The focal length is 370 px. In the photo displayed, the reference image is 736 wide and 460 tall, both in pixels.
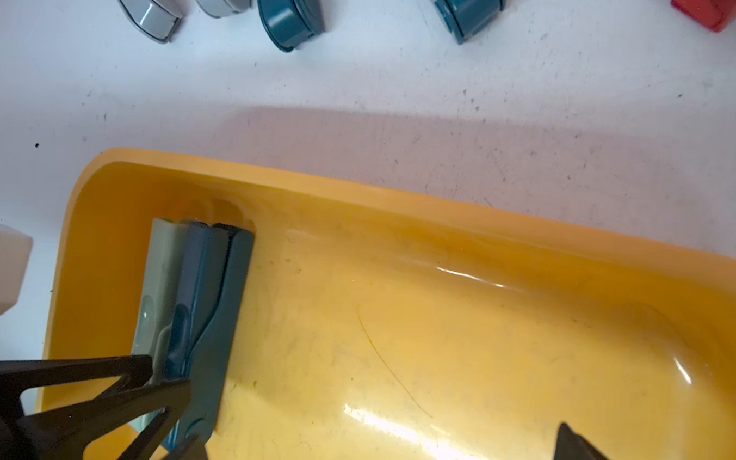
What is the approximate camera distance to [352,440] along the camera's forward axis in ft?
0.696

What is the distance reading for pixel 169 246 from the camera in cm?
24.3

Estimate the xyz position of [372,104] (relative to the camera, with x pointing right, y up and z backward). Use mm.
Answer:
(3, 70, -225)

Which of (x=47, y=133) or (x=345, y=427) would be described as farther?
(x=47, y=133)

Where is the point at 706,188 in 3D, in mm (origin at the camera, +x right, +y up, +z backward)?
(146, 16, -149)

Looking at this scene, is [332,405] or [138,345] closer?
[332,405]

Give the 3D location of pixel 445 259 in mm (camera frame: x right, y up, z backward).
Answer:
(41, -15, -191)

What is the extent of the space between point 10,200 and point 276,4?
39.3cm

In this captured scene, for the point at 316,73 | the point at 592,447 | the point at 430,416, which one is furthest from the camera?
the point at 316,73

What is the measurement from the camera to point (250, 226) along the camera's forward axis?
25.6cm

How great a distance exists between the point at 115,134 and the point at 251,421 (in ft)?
0.854

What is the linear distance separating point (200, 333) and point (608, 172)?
0.820 ft

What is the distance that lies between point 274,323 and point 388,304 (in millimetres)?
82

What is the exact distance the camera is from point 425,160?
0.208m

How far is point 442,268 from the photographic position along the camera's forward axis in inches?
7.62

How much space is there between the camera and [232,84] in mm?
279

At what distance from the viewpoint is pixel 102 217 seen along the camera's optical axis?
24.5 centimetres

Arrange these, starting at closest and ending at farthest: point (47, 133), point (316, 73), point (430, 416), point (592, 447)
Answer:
point (592, 447), point (430, 416), point (316, 73), point (47, 133)

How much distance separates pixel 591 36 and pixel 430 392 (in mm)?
185

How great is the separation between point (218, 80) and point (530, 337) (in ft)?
0.880

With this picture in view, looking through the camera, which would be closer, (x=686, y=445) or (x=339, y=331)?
(x=686, y=445)

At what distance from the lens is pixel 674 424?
14.3 cm

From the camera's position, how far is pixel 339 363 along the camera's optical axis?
0.719ft
